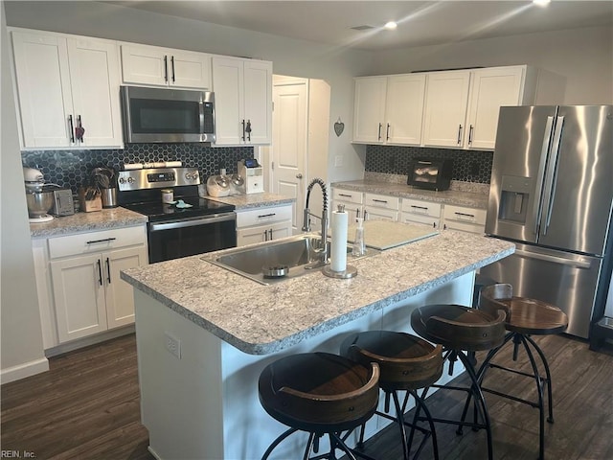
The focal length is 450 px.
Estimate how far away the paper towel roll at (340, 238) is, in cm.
198.2
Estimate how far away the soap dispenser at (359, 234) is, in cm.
233.0
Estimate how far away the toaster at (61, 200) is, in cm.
315.2
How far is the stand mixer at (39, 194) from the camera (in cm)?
298.6
